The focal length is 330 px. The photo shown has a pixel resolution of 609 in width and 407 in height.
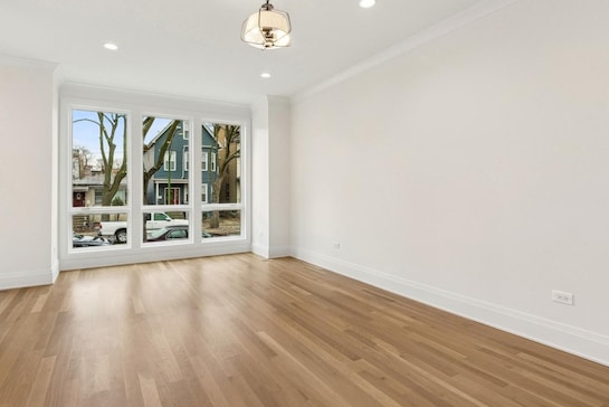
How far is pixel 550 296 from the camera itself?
9.07 ft

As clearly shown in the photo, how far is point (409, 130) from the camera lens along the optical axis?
12.7 feet

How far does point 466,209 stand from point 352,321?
5.03 ft

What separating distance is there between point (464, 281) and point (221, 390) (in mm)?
2467

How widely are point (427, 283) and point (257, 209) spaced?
354cm

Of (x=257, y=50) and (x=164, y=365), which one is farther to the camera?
(x=257, y=50)

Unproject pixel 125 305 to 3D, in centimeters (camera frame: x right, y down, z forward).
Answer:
(-191, 109, 348)

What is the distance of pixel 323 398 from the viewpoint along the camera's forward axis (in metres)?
2.00

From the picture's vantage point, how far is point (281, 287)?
4.21 m

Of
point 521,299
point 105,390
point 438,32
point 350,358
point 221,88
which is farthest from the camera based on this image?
point 221,88

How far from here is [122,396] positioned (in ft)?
6.41

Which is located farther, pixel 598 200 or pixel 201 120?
pixel 201 120

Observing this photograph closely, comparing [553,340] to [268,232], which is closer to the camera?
[553,340]

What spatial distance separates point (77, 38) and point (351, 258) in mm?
4237

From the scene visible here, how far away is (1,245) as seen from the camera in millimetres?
3936

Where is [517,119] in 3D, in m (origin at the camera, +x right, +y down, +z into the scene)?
(1.79, -0.71, 2.91)

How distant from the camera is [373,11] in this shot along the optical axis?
3.15 metres

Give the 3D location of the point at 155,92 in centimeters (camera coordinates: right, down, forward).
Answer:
(-250, -186, 543)

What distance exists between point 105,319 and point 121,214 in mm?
2791

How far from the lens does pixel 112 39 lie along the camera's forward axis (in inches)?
139

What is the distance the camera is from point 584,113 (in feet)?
8.35

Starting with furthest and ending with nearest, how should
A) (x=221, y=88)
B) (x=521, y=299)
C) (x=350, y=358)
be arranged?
(x=221, y=88), (x=521, y=299), (x=350, y=358)

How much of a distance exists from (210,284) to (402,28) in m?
3.73
